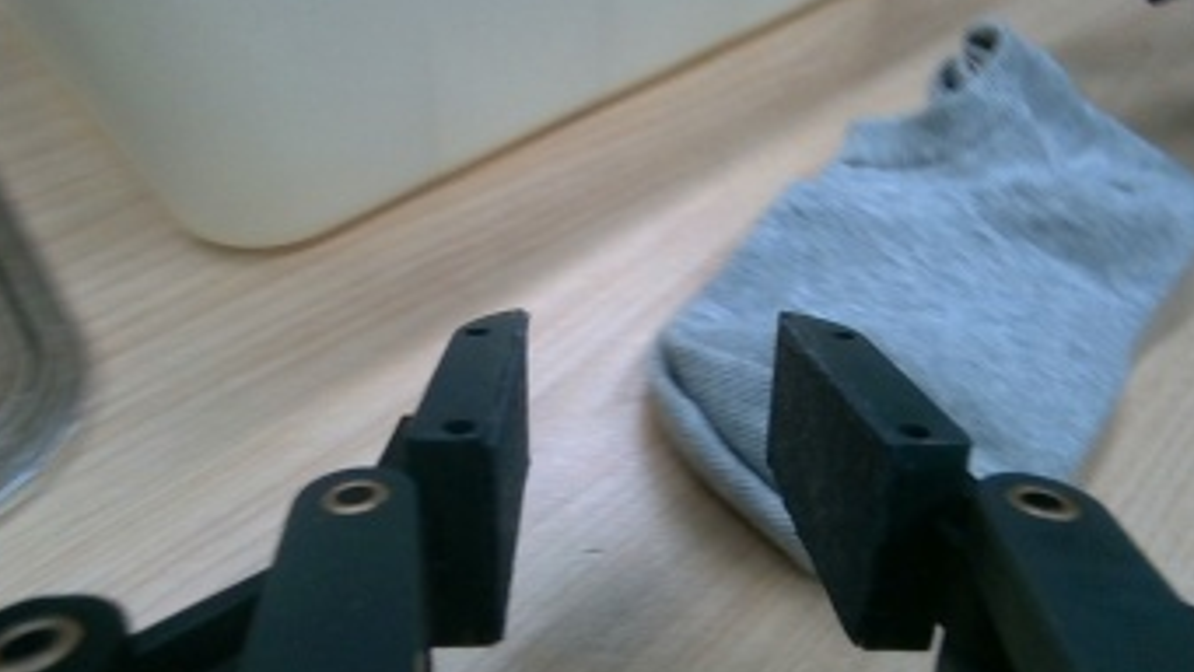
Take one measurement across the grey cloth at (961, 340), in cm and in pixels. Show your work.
Physical span: about 7.9 cm
Endpoints: (790, 191), (1088, 451)
Span in pixels = sqrt((1088 - 790)^2 + (451 - 191)^2) = 395 px
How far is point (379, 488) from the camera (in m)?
0.071
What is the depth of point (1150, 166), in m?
0.192
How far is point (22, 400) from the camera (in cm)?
14.4
